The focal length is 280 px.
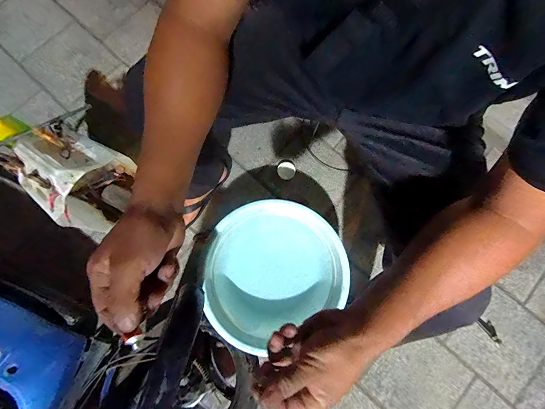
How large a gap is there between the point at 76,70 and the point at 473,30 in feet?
3.725

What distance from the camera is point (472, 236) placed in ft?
1.046

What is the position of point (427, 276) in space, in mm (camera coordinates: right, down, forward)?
(182, 84, 326)

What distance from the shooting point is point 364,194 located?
891 mm

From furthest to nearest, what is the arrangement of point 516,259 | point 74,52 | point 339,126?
point 74,52, point 339,126, point 516,259

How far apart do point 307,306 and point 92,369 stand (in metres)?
0.551

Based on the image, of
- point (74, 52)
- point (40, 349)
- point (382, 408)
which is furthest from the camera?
point (74, 52)

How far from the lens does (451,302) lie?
12.93 inches

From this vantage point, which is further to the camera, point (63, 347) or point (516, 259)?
point (63, 347)

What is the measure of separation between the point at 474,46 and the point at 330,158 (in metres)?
0.702

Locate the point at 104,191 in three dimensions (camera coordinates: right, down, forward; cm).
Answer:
(-50.6, -3.8, 83.9)

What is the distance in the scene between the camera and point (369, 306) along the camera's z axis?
33.0 centimetres

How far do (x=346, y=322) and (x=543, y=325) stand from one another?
0.883 metres

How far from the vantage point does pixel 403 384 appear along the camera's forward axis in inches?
31.09

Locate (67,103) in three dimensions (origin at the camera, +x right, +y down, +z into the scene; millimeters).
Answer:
(-671, -329, 912)

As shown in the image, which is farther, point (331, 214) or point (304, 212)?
point (331, 214)

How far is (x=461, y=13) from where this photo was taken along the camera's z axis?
20.8cm

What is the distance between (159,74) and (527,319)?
1103 mm

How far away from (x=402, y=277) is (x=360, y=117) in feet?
0.945

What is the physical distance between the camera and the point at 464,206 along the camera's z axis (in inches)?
13.74

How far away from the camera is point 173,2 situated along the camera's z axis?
1.014 ft

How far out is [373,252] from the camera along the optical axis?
33.77 inches

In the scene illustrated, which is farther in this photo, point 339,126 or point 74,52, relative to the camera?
point 74,52
